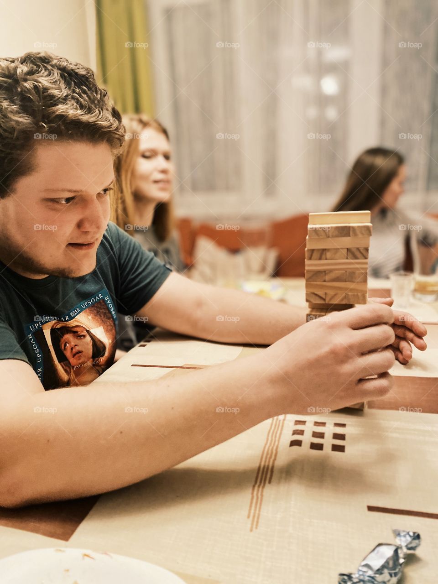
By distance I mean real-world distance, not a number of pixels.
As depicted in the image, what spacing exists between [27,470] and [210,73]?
7.49ft

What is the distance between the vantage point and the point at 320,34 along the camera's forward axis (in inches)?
85.2

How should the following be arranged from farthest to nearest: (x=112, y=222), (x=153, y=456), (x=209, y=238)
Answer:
(x=209, y=238) → (x=112, y=222) → (x=153, y=456)

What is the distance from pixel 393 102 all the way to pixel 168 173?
5.81ft

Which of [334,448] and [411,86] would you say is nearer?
[334,448]

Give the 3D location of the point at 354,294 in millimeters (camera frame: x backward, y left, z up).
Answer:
(-479, -152, -2)

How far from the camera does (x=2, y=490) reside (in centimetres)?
38

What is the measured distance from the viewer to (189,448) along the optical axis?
0.41 metres

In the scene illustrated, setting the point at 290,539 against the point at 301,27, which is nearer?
the point at 290,539

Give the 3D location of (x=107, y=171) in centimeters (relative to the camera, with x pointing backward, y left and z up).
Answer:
(-49, 13, 14)

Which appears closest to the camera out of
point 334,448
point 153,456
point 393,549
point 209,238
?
point 393,549

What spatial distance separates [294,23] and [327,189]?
2.74 feet

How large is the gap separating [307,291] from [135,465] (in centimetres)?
26

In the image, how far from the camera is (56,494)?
0.39 m

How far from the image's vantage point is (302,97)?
2252 millimetres

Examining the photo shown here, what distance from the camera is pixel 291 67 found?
222 centimetres

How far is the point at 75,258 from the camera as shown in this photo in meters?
0.50

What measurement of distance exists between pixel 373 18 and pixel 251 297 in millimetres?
2016

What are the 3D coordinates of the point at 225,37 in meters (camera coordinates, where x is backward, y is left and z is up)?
(-2.12, -0.03, 1.26)

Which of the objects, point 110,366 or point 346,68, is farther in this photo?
point 346,68

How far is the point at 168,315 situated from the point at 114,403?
0.35 meters

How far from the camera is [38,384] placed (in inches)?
16.4

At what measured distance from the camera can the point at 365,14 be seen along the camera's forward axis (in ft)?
6.86
